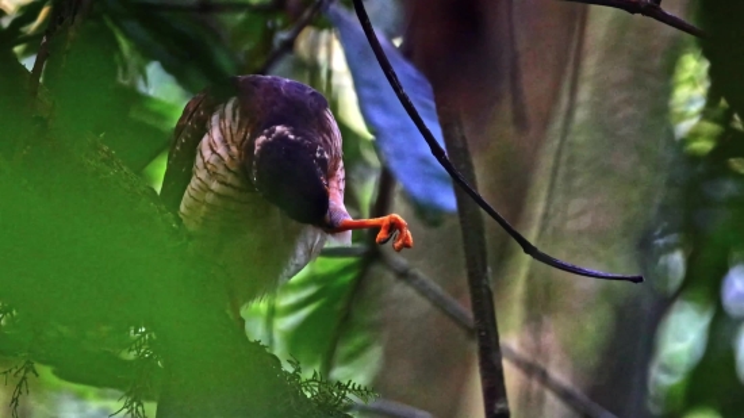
The thin bare branch located at <475, 268> is at a depth of 86.9cm.
Looking through the camera, pixel <302, 200> is about 79.8cm away.
Pixel <433, 38> lies at roughly 103.7cm from the camera.
Looking through the camera, pixel <593, 345> is about 91.8cm away.
The actual distance between the thin bare branch located at <475, 268> and pixel <280, 226> is close to 15.5cm.
Along the camera's viewing axis, pixel <280, 226> is 93.8cm out.
As the crow flies, pixel <433, 38> to pixel <302, 200> is 28.8cm.
